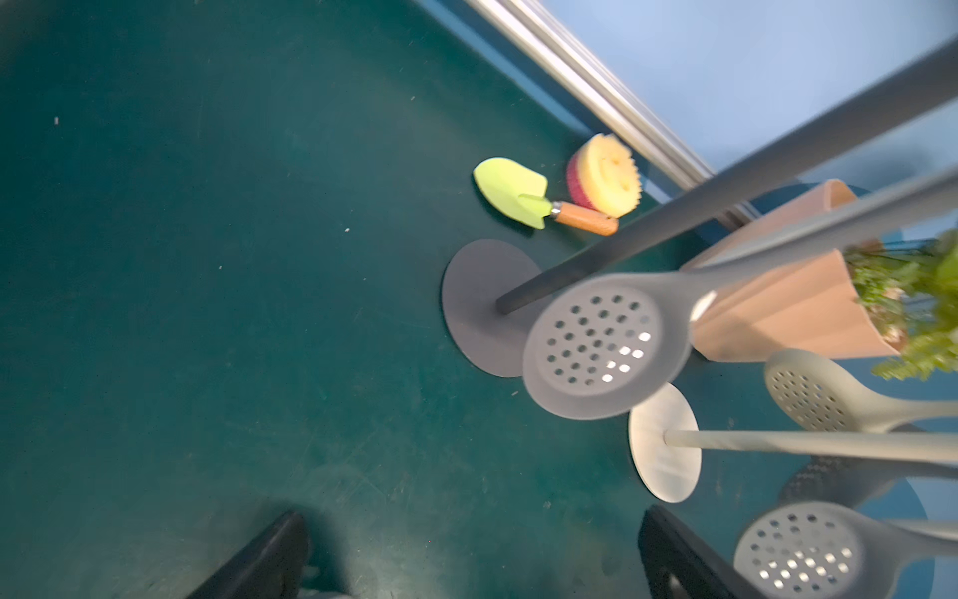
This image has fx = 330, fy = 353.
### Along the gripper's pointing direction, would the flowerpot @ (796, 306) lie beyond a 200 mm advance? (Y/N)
Y.

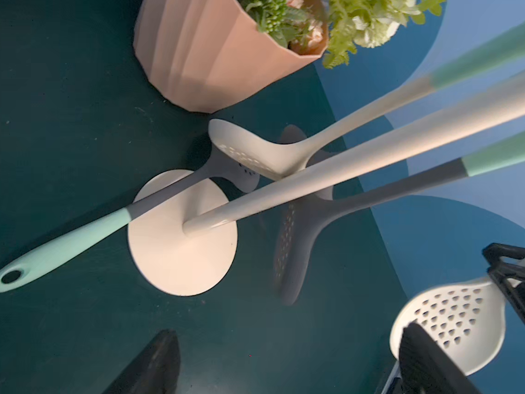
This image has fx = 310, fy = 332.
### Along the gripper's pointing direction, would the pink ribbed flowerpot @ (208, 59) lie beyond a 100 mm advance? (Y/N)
Y.

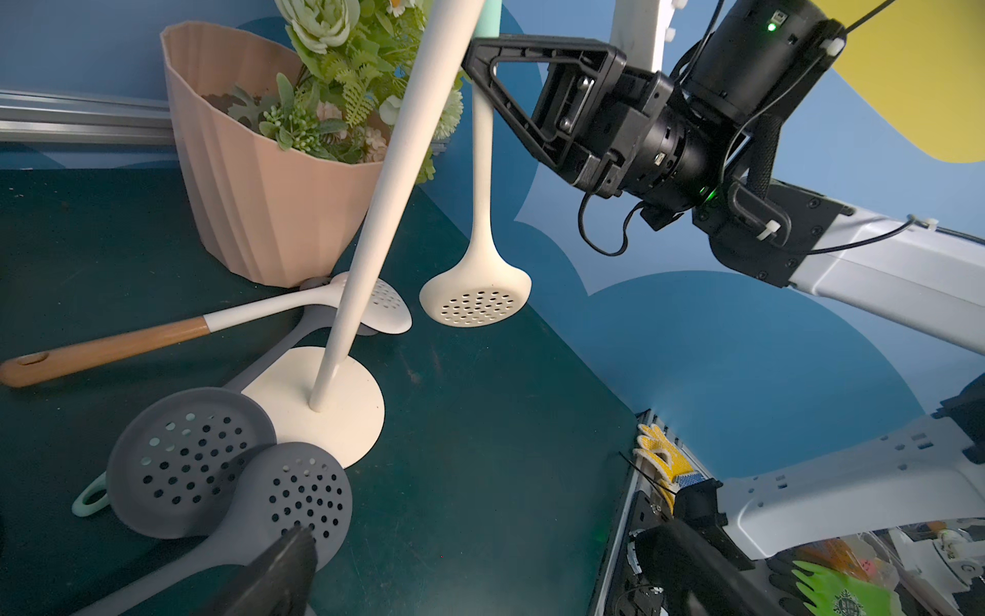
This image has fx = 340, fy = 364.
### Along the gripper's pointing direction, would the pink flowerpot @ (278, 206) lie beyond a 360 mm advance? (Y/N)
N.

